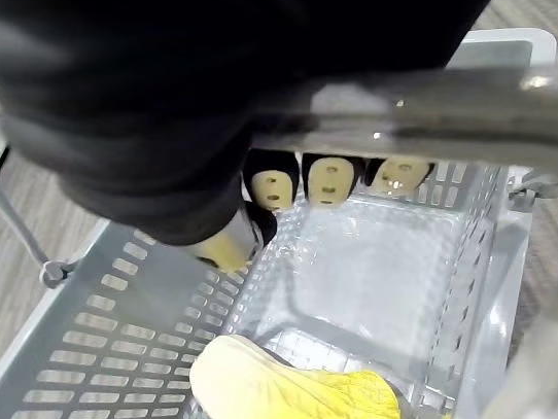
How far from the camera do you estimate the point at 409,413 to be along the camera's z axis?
27.2cm

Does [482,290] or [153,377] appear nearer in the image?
[482,290]

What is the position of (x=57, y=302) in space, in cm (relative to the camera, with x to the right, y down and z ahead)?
(-16.1, 6.7, 21.8)

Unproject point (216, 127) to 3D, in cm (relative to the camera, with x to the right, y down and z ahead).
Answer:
(-1.2, -1.6, 6.1)

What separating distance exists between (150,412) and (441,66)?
0.36 metres

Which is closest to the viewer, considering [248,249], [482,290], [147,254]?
[248,249]

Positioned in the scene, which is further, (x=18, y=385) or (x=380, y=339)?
(x=380, y=339)

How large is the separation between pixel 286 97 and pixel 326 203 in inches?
1.83

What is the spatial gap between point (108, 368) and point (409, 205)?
1.135ft

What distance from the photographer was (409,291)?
1.063 ft

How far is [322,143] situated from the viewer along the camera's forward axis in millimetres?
70

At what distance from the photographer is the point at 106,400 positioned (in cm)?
26.3

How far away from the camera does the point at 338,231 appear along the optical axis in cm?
39.6

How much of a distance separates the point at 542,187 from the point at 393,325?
200 mm

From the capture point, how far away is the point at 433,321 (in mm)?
301

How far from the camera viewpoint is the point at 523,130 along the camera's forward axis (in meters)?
0.05

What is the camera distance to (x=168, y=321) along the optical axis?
0.994ft

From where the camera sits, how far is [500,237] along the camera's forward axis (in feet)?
0.54

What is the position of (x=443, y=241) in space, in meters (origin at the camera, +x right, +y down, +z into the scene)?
(0.173, 0.034, 0.332)

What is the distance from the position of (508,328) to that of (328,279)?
22.8 centimetres

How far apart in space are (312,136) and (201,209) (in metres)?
0.03

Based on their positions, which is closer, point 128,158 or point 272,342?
point 128,158

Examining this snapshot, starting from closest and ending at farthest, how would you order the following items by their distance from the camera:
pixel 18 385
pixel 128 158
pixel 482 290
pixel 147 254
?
1. pixel 128 158
2. pixel 482 290
3. pixel 18 385
4. pixel 147 254
